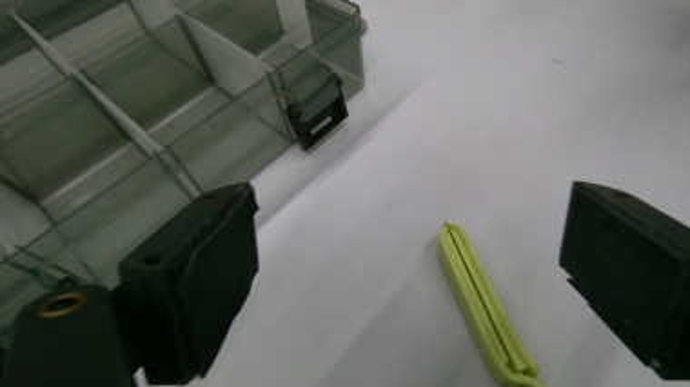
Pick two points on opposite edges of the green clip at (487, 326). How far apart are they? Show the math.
True span ≈ 1.2 cm
Endpoints: (473, 334), (507, 316)
Span in pixels = √((507 - 473)² + (334 - 316)²) = 38 px
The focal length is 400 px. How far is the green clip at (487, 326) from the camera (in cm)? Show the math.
Depth = focal length × true span / span in pixels = 400 × 1.2 / 38 = 12.6 cm
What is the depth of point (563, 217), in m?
0.156
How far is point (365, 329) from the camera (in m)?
0.136
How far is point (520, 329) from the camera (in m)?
0.134
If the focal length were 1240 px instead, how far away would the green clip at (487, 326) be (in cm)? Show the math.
Depth = focal length × true span / span in pixels = 1240 × 1.2 / 38 = 39.2 cm
